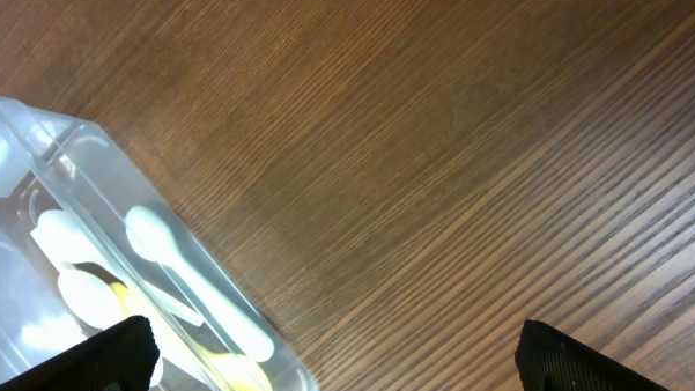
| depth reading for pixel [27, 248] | 0.31 m. |
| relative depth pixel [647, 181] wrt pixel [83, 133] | -0.05 m. |
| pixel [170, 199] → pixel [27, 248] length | 0.14 m. |
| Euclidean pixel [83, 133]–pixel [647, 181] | 0.42 m. |
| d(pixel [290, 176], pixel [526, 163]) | 0.16 m. |
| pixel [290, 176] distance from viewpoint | 0.28 m. |
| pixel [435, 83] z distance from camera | 0.26 m. |
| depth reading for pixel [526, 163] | 0.25 m. |
